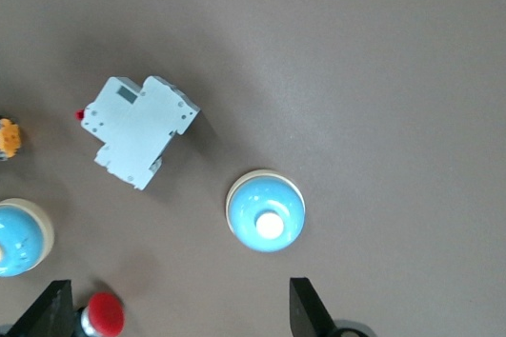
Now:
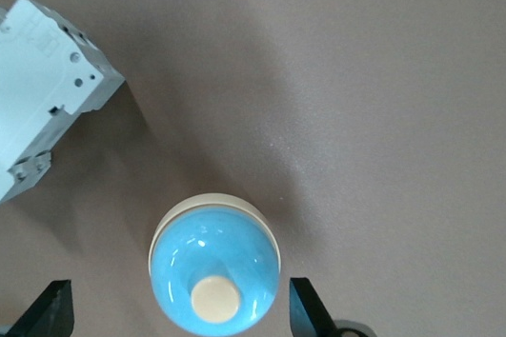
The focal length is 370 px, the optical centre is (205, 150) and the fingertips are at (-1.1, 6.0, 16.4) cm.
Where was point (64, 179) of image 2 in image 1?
[169, 171]
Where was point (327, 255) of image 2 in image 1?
[333, 199]
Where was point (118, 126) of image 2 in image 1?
[198, 135]
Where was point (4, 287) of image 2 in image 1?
[138, 240]
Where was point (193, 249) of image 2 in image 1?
[254, 201]
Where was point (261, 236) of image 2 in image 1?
[291, 191]
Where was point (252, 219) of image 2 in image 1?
[284, 182]
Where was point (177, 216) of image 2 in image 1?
[241, 184]
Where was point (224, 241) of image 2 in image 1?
[270, 195]
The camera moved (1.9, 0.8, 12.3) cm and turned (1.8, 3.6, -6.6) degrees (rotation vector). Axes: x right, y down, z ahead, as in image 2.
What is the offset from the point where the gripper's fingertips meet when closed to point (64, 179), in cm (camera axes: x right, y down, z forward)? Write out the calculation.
Match in image 1: (169, 171)
Lens distortion: small
With the camera's turn undone = (169, 171) rotated by (-1.8, -3.6, 6.6) degrees = (142, 177)
Shift in x = 142 - 64 = 78 px
Pixels from centre = 142 - 205 = -63 px
Depth = (focal length × move right - pixels from centre × move ahead) / shift = (370 × 1.9 - (-63) × 12.3) / 78 = (703 - (-774.9)) / 78 = 1477.9 / 78 = 18.9 cm
Right of the camera = (x - centre x) × depth / focal length = (64 - 205) × 18.9 / 370 = -7.2 cm
Down from the camera = (y - centre y) × depth / focal length = (179 - 150) × 18.9 / 370 = 1.5 cm
Offset = (right, down, depth) - fingertips = (-7.2, 1.5, 18.9) - (-1.1, 6.0, 16.4) = (-6.1, -4.5, 2.5) cm
Between the fingers? no
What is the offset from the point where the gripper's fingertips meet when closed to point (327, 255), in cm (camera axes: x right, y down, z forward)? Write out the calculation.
Match in image 1: (333, 199)
Lens distortion: small
With the camera's turn undone = (333, 199) rotated by (-1.8, -3.6, 6.6) degrees = (301, 223)
Shift in y = 223 - 255 = -32 px
Pixels from centre = 223 - 150 = 73 px
Depth = (focal length × move down - pixels from centre × move ahead) / shift = (370 × 0.8 - 73 × 12.3) / (-32) = (296 - 897.9) / (-32) = -601.9 / (-32) = 18.8 cm
Right of the camera = (x - centre x) × depth / focal length = (327 - 205) × 18.8 / 370 = 6.2 cm
Down from the camera = (y - centre y) × depth / focal length = (255 - 150) × 18.8 / 370 = 5.3 cm
Offset = (right, down, depth) - fingertips = (6.2, 5.3, 18.8) - (-1.1, 6.0, 16.4) = (7.3, -0.7, 2.4) cm
Between the fingers? no
